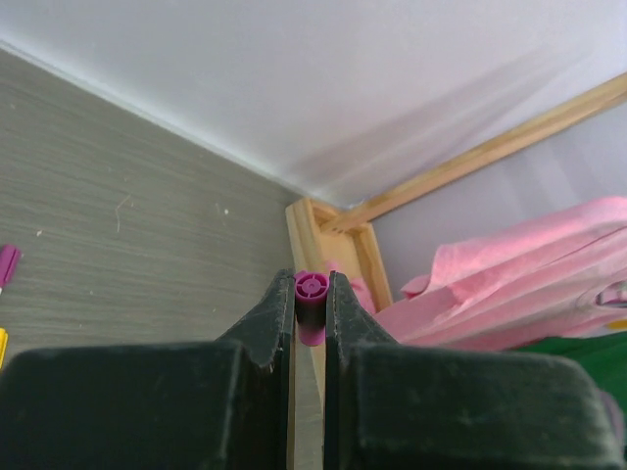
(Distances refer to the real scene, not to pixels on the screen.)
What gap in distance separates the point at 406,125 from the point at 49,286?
1.919ft

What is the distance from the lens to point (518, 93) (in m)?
0.658

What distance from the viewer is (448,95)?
63.6 centimetres

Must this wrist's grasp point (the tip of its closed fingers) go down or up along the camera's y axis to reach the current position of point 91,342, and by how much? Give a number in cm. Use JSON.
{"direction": "down", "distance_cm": 8.7}

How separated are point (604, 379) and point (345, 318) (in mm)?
557

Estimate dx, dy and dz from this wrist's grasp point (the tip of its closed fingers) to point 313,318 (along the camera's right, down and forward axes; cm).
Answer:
(0.2, 0.9, -2.6)

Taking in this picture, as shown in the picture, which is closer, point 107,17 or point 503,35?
point 107,17

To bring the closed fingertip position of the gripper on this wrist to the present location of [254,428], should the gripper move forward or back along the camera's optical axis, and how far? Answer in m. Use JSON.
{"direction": "back", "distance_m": 0.102}

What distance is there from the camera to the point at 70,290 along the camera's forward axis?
376 mm

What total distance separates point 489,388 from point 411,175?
2.803ft

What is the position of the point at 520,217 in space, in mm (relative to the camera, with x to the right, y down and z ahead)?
(407, -37, 751)

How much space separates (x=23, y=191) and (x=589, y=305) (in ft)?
2.317

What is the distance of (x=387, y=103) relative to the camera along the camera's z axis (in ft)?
2.066

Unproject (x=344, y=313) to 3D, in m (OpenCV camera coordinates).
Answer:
(0.008, 0.020, 0.100)

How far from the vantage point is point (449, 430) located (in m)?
0.030

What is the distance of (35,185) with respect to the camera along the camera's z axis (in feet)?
1.278

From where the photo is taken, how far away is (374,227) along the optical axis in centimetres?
95.1

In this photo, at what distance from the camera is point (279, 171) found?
74.9 cm

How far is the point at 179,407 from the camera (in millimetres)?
31

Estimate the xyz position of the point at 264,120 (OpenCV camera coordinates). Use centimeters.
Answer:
(-8.0, -18.7, 62.0)

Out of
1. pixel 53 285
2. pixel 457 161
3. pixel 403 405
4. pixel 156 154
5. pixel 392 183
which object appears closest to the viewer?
pixel 403 405

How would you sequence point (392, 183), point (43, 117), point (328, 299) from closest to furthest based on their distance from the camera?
point (328, 299) → point (43, 117) → point (392, 183)

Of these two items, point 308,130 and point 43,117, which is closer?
point 43,117

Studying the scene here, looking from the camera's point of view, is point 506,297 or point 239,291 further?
point 239,291

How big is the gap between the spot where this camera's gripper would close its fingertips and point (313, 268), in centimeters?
50.2

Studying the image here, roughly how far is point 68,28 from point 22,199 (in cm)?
20.9

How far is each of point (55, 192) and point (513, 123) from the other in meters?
0.754
